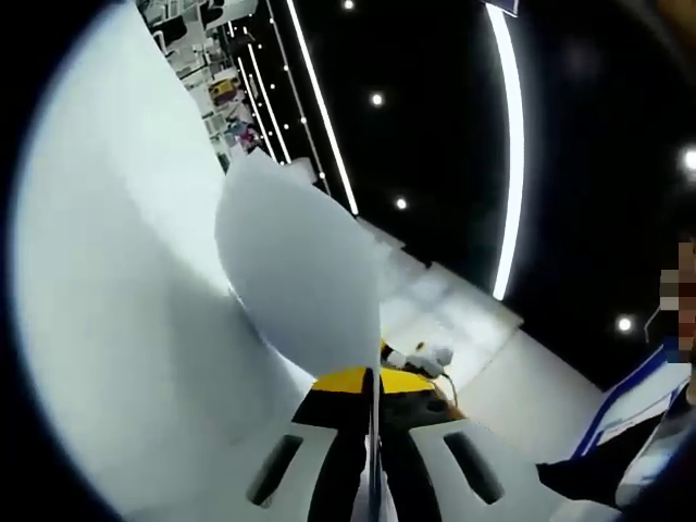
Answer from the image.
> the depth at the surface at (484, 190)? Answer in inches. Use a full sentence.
In this image, the depth of the surface at (484, 190) is roughly 92.7 inches.
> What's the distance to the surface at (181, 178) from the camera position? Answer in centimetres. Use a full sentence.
The z-distance from the camera to the surface at (181, 178) is 19.8 centimetres.
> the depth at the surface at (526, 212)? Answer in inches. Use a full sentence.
Looking through the camera, the surface at (526, 212) is about 74.9 inches away.
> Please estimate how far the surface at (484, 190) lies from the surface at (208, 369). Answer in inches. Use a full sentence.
distance from the surface at (484, 190) to the surface at (208, 369) is roughly 111.6 inches
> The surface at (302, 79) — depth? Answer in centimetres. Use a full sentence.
From where the picture was taken, the surface at (302, 79) is about 362.1 centimetres away.
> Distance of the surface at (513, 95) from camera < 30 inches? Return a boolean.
False
